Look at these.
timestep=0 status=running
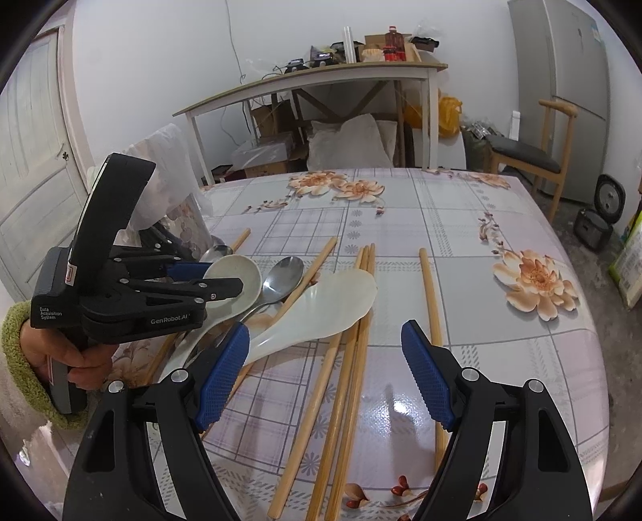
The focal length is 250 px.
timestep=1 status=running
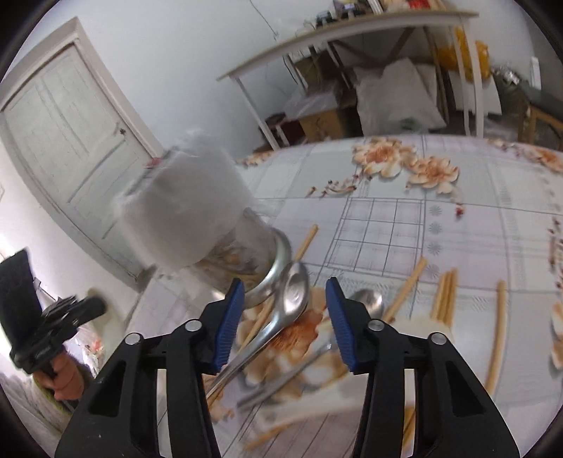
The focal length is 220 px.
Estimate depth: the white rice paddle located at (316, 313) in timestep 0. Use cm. It's about 18.6 cm away.
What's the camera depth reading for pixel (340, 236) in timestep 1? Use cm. That's 23.2 cm.
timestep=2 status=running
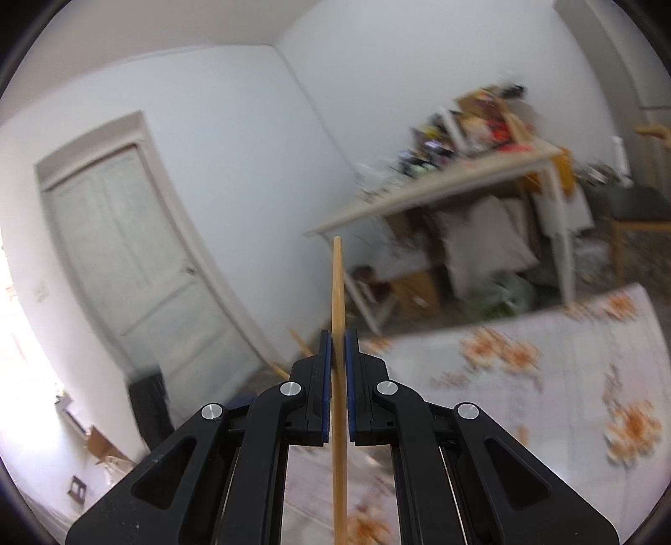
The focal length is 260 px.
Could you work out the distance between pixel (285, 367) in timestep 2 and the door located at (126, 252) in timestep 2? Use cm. Roughly 135.1 cm in a straight line.
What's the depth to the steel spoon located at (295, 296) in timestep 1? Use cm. I'd estimate 18.1 cm.
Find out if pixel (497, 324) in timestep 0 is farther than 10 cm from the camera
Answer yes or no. Yes
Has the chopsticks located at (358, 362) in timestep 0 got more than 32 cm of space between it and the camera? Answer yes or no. No
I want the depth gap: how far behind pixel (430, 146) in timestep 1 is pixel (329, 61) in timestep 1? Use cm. It's 111.0 cm deeper.
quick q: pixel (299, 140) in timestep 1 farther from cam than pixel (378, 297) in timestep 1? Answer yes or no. Yes
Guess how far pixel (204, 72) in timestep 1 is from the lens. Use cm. Looks like 124.6 cm.
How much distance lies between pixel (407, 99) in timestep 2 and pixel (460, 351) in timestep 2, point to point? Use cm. Around 208.5 cm.
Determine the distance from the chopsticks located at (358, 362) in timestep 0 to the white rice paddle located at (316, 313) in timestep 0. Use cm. Estimated: 5.2 cm.
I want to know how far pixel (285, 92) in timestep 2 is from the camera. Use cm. Its depth is about 199.1 cm.
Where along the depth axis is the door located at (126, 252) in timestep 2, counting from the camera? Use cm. The depth is 121.1 cm.
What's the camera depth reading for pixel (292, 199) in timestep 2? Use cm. Roughly 191.0 cm.
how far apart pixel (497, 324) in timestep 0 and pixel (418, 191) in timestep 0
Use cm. The distance is about 23.6 cm.
